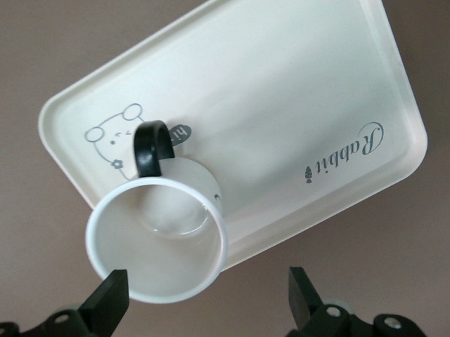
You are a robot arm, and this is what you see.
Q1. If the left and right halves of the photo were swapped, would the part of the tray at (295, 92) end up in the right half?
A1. no

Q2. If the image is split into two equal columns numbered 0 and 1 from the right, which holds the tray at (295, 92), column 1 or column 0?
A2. column 0

